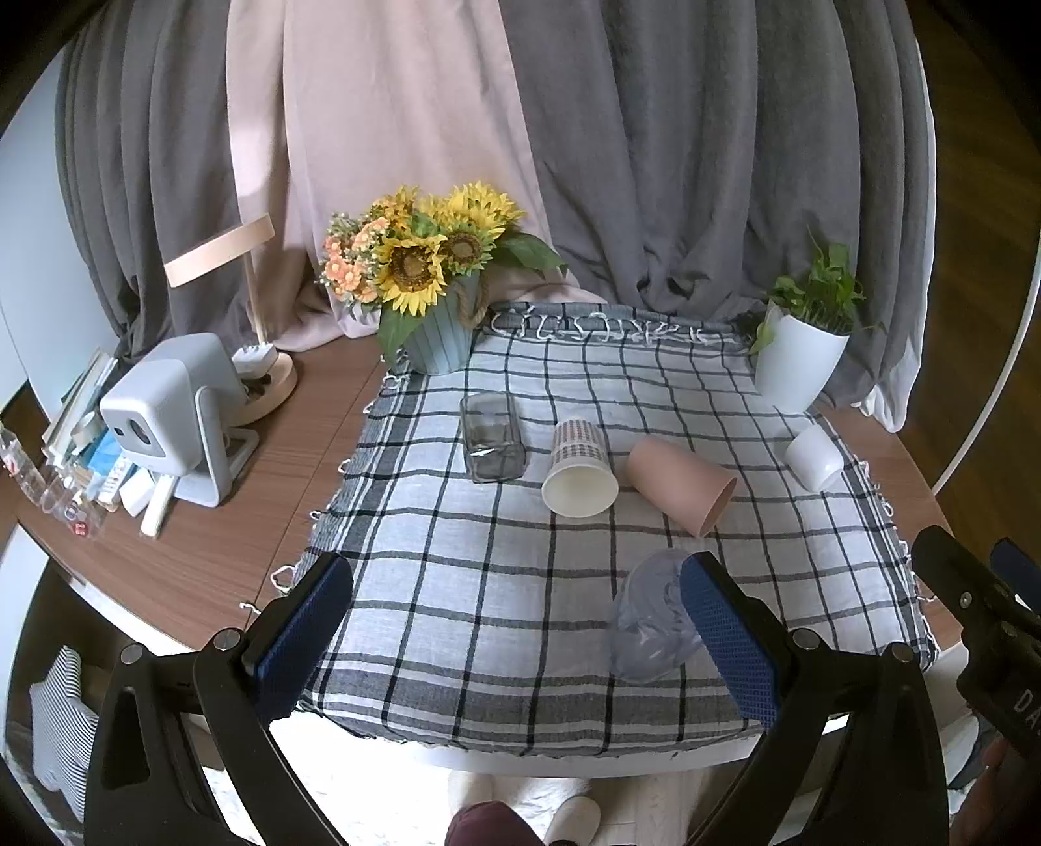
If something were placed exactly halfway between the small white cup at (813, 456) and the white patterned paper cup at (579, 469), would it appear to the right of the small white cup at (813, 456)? no
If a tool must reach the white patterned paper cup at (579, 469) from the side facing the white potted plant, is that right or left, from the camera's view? right
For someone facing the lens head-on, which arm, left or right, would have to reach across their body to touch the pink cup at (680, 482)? right
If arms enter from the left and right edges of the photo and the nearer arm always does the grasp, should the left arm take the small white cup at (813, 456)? no
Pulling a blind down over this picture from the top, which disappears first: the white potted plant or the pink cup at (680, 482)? the white potted plant
